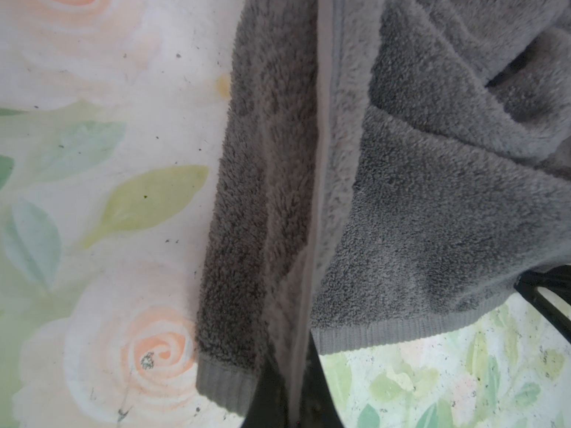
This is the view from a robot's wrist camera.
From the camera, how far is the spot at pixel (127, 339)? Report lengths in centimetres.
The depth is 12.7 centimetres.
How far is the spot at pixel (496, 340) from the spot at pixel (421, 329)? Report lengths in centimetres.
About 10.4 centimetres.
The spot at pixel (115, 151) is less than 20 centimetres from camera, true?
yes
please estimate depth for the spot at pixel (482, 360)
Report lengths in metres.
0.215 metres, roughly.
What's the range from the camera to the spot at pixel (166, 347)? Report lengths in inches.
I'd estimate 5.2 inches.
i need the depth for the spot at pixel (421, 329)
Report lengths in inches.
I'd say 7.1 inches.
